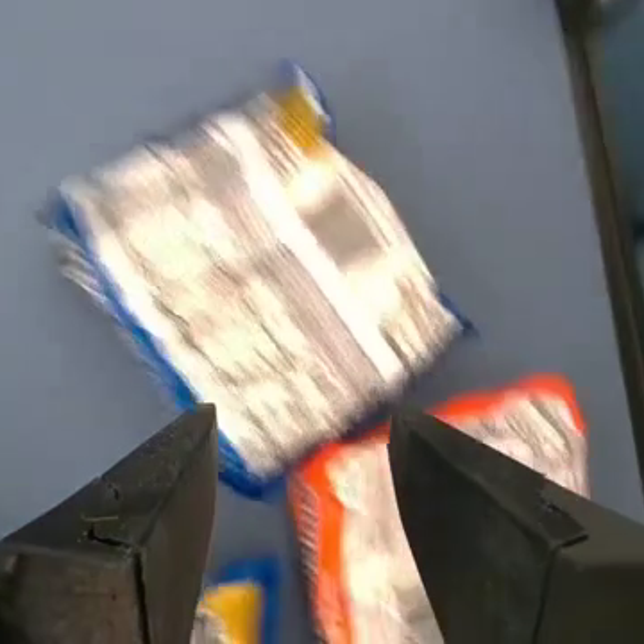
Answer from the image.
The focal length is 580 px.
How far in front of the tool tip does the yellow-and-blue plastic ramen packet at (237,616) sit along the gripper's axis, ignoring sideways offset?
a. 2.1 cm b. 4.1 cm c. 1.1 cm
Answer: b
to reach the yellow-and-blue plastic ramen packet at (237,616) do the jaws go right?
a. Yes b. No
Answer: b
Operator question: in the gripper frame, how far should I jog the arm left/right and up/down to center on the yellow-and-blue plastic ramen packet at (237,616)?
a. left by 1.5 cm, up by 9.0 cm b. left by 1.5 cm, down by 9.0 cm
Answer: b
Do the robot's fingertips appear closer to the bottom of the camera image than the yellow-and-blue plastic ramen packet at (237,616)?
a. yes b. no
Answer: b
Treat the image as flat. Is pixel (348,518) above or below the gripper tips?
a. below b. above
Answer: a
